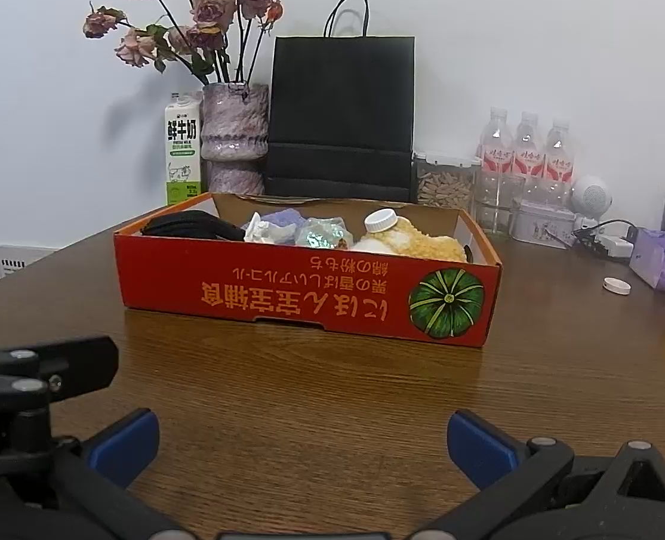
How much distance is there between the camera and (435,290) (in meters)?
0.337

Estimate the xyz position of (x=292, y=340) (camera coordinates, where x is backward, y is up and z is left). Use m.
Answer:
(-0.351, -0.056, 0.032)

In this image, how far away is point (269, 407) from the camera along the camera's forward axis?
0.268 meters

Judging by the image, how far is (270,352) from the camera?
13.02 inches

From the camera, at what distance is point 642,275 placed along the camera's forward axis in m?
0.570

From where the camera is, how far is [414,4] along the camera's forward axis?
2.447 ft

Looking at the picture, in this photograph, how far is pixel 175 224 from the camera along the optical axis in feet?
1.252

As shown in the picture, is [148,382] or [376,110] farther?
[376,110]

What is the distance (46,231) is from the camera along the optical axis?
1097 mm

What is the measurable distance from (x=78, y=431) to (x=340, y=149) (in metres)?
0.642

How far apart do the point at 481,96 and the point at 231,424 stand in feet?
2.516

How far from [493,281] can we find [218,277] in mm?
221

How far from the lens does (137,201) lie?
1.007 metres

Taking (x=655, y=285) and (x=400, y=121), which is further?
(x=400, y=121)

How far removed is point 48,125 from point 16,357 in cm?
120.8

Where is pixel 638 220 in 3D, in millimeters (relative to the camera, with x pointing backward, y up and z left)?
(-774, 118, -647)

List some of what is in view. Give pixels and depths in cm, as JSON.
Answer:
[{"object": "white-capped bottle", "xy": [382, 223], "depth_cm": 39.7}, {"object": "shallow red cardboard box", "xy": [304, 295], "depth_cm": 35.5}]

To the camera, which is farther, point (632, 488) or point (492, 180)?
point (492, 180)
